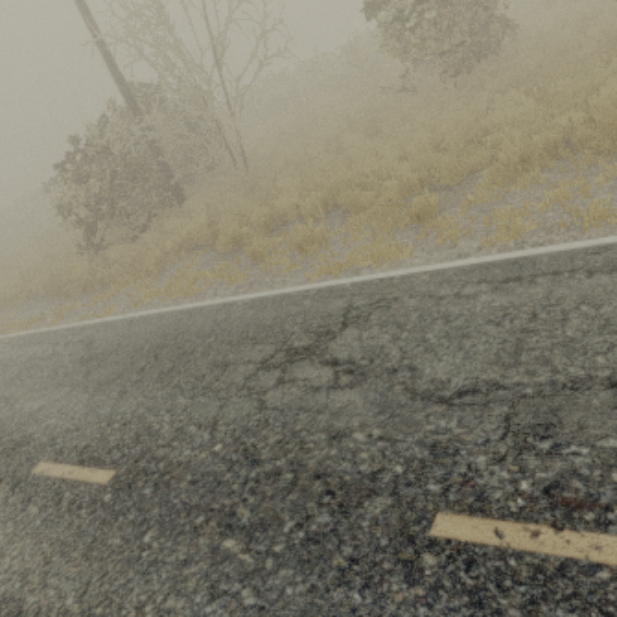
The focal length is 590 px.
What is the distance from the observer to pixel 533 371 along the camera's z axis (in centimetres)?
460

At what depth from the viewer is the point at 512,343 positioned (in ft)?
16.5

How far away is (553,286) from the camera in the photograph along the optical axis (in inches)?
219

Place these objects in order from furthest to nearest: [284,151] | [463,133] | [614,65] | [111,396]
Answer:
[284,151] > [463,133] > [614,65] > [111,396]

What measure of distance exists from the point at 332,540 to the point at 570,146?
7347 millimetres

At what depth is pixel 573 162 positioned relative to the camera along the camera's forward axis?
822cm

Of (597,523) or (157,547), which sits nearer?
(597,523)

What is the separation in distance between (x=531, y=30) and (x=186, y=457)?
14189mm

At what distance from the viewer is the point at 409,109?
14776 millimetres

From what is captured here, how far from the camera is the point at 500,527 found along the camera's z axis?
351 cm

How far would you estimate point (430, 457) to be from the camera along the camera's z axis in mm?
4239

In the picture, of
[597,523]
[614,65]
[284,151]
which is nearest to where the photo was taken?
[597,523]

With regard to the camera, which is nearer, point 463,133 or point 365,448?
point 365,448

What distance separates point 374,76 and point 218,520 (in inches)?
796

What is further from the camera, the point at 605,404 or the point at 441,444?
the point at 441,444

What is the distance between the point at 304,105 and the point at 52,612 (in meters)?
20.4

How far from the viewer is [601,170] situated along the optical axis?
25.3 feet

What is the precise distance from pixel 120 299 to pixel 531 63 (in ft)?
32.2

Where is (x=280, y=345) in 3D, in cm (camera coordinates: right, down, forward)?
(-34, 43, 680)

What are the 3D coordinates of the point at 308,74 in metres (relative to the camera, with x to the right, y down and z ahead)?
(-0.08, -9.93, 25.49)

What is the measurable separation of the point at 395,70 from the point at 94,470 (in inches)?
739

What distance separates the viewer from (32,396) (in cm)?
876
